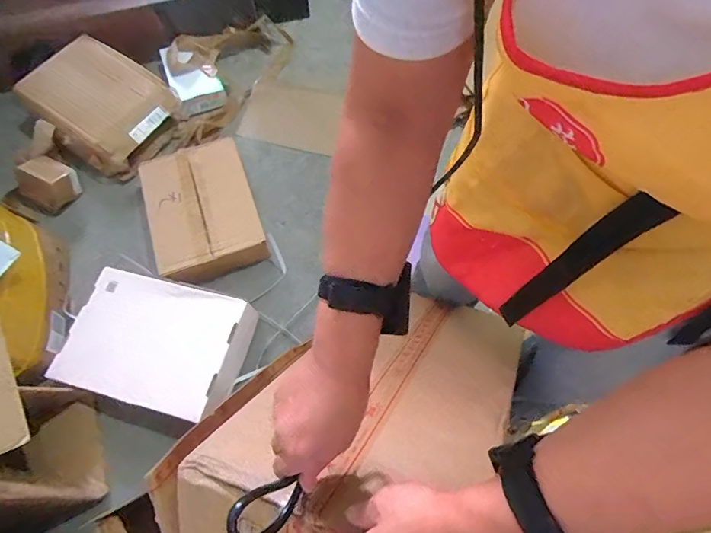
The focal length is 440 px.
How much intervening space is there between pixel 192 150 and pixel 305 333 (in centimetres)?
60.5

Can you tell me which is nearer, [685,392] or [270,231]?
[685,392]

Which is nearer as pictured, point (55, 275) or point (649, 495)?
point (649, 495)

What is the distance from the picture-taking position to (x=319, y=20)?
56.38 inches

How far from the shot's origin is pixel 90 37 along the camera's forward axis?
4.392 ft

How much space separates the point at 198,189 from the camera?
1168 mm

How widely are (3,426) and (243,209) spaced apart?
2.283 ft

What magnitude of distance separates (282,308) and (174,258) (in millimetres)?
282

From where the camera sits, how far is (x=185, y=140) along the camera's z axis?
125.2 centimetres

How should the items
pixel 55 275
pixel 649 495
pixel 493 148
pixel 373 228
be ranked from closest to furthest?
1. pixel 649 495
2. pixel 373 228
3. pixel 493 148
4. pixel 55 275

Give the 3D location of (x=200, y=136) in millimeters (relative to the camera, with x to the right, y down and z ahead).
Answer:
(-448, -374, 1261)

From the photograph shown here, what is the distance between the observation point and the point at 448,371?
2.161ft

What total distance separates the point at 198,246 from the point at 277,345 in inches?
12.24

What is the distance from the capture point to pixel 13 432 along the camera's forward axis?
65.7cm

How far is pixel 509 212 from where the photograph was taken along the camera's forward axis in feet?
1.738

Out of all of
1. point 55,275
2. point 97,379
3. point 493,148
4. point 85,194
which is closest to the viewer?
point 493,148

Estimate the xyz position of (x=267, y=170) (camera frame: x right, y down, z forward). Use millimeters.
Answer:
(-254, -277, 1257)

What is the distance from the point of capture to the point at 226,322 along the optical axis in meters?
0.984

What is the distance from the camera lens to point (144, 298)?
1030 millimetres

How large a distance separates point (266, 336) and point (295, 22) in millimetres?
1069

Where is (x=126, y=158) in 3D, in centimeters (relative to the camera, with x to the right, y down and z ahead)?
(-64.3, -30.3, 123.2)

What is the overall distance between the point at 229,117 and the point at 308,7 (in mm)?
516

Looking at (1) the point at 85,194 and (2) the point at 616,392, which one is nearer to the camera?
(2) the point at 616,392
